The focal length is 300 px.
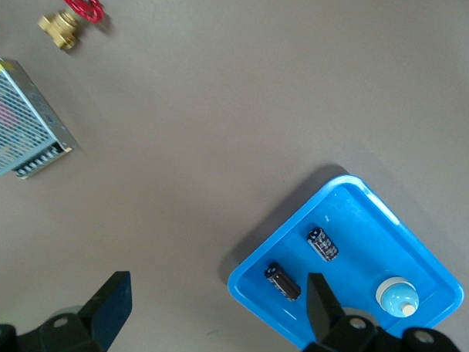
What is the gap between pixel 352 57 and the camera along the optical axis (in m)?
0.406

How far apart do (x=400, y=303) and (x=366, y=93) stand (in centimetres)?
32.9

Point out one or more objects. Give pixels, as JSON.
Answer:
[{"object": "grey mesh box", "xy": [23, 122]}]

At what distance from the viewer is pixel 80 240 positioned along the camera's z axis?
46.3 cm

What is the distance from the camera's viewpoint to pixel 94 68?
0.396 metres

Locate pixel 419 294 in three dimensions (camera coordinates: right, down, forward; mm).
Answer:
(323, 207, 515)

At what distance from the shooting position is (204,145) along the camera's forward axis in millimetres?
430

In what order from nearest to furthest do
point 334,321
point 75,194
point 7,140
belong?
point 334,321 → point 7,140 → point 75,194

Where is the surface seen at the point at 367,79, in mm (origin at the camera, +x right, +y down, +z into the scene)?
(187, -135, 415)

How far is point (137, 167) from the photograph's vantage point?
43.5 centimetres

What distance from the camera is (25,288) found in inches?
18.96

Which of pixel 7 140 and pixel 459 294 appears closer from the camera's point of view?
pixel 7 140

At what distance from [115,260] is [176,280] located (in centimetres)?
10.2

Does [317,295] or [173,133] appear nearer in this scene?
[317,295]

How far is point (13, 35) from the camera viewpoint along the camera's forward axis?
0.382m

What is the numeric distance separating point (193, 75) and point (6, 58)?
9.54 inches

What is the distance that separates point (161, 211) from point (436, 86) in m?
0.441

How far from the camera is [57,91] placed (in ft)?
1.319
